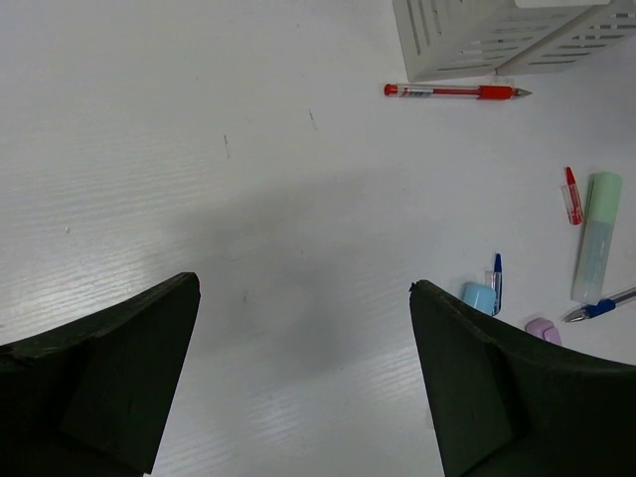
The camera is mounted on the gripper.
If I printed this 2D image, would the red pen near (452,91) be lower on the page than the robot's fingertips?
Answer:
No.
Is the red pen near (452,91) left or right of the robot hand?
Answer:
Right, I think.
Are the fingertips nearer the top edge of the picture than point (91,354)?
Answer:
Yes.
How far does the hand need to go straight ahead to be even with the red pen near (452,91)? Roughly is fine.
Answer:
That'd be 21cm.
